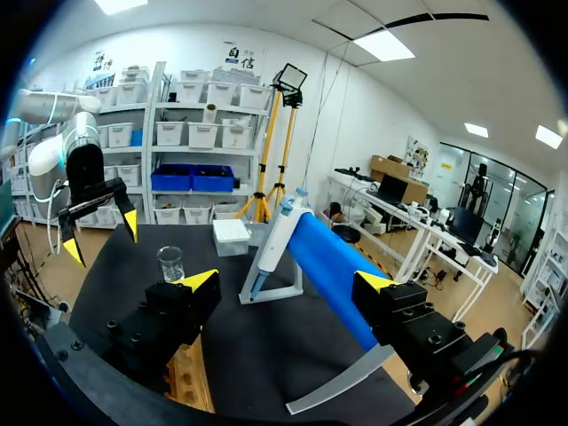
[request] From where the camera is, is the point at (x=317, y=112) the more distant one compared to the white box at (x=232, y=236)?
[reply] yes
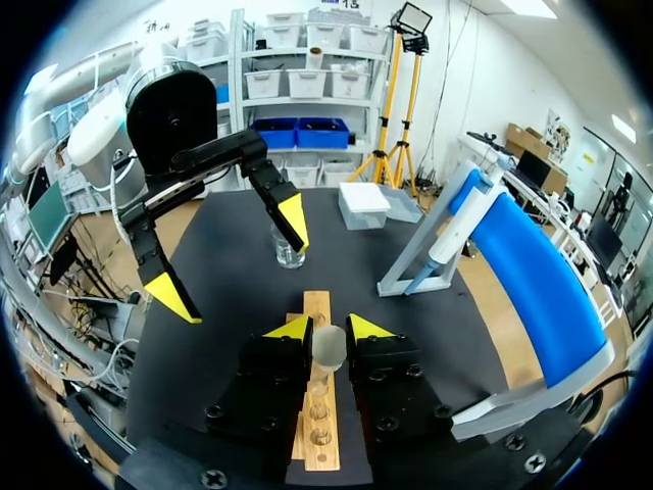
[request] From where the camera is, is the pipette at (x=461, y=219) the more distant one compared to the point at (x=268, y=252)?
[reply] no
